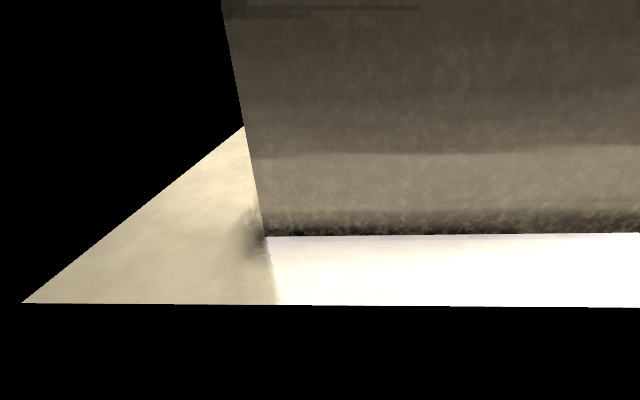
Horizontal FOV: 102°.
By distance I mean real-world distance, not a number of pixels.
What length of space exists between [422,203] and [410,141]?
1.092 feet

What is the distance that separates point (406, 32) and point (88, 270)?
1.780 metres

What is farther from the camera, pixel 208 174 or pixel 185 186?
pixel 208 174

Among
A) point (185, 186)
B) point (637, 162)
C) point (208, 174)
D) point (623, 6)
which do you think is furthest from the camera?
point (208, 174)

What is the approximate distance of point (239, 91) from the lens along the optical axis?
1082 mm

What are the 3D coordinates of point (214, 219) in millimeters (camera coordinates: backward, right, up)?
(-1636, -664, -123)

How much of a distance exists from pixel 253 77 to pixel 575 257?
64.23 inches

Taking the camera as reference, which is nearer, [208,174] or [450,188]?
[450,188]

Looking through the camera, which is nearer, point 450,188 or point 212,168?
point 450,188

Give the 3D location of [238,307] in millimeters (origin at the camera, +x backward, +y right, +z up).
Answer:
(-1068, -335, -442)

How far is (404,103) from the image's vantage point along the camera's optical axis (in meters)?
1.072

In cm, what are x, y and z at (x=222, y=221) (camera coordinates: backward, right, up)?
(-161.1, -60.4, -13.3)

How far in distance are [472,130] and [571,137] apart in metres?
0.418

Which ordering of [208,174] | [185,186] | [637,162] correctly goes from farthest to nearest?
1. [208,174]
2. [185,186]
3. [637,162]

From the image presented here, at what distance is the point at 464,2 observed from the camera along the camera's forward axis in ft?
2.957

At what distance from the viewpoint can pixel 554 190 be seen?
1.227 meters

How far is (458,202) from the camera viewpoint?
128.4 centimetres

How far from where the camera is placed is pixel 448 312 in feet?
3.343

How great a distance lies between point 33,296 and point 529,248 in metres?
2.296

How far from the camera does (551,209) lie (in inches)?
50.28

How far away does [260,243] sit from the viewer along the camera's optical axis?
140.0cm

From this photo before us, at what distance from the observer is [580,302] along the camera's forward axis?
98.5 centimetres

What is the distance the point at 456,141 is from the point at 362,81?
49.0cm
